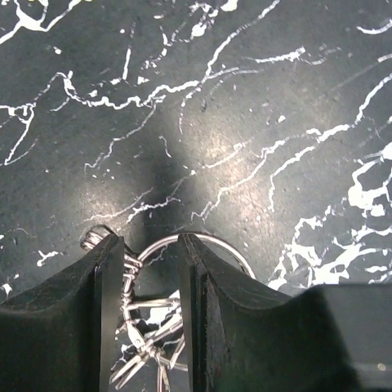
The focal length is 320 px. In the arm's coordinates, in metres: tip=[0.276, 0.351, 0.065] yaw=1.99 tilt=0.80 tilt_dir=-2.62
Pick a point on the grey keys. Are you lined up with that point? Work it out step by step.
Grey keys: at (151, 344)
Going straight down, the gripper lands at: (149, 220)
Error right in the image ≈ 0.001 m
Error up in the image ≈ -0.078 m
Image right, in the arm's axes = (cos(yaw), sin(yaw)) = (cos(1.99), sin(1.99)) = (-0.407, 0.913)
Image up, in the arm's axes = (-sin(yaw), cos(yaw)) = (-0.913, -0.407)
Move = error right × image right + error up × image up = 0.001 × (-0.407, 0.913) + (-0.078) × (-0.913, -0.407) = (0.071, 0.033) m
New position = tip + move = (0.276, 0.351) + (0.071, 0.033) = (0.347, 0.384) m
Distance to move = √(0.071² + 0.033²) = 0.078 m
Lined up (within 0.02 m)? 0.078 ≥ 0.02, so no
